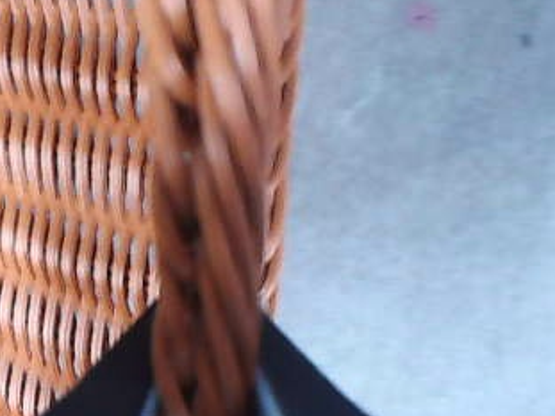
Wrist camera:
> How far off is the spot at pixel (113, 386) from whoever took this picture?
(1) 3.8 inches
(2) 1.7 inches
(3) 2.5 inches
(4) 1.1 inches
(1) 3.8 inches
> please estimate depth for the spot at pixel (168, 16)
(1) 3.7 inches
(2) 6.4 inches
(1) 3.7 inches
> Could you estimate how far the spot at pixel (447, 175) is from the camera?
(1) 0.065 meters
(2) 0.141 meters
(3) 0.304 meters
(3) 0.304 meters
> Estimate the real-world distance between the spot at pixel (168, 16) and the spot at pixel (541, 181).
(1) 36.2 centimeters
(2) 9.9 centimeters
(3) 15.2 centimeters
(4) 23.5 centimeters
(4) 23.5 centimeters
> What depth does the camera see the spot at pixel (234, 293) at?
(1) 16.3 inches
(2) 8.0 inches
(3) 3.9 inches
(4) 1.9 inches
(3) 3.9 inches
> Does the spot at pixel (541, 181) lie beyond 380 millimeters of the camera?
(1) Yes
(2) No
(2) No
